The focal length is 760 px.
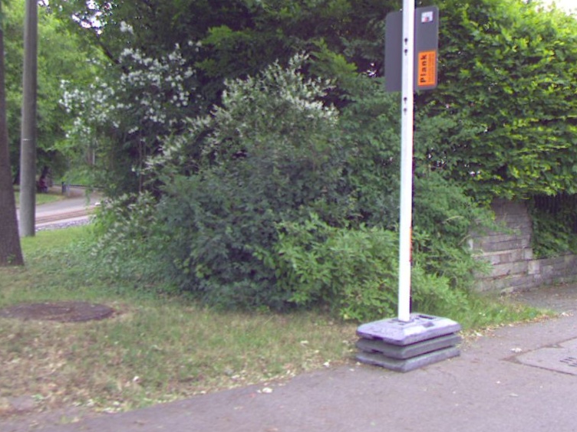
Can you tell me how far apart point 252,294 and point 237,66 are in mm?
4484

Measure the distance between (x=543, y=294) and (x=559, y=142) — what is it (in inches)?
66.6

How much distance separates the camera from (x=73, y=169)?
11662mm

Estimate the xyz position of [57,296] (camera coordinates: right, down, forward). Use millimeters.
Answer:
(-2409, 810, 7760)

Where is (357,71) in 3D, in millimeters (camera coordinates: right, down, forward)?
(734, -1538, 8467)

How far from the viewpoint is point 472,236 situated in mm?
8838

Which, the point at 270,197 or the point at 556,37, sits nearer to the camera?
the point at 270,197

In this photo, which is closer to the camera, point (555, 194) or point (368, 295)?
point (368, 295)

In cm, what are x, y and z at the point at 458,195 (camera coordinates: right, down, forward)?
(175, -21, 825)

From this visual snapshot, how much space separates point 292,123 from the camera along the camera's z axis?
931 centimetres

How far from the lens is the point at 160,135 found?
10.1 meters

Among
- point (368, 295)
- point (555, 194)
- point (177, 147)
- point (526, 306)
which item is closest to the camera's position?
point (368, 295)

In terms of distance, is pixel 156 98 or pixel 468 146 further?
pixel 156 98

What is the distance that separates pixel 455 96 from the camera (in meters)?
8.69

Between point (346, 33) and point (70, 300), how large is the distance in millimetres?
5019

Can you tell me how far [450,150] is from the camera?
340 inches

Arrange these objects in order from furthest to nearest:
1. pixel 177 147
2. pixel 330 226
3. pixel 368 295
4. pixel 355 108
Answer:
pixel 177 147
pixel 355 108
pixel 330 226
pixel 368 295

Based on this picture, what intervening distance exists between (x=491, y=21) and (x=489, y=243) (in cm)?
248

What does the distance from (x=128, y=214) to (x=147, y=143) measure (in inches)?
148

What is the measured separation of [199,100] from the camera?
11.4 metres

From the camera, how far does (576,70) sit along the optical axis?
9.10 meters

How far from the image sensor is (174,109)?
10.8m

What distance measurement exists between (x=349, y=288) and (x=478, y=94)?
3132 millimetres
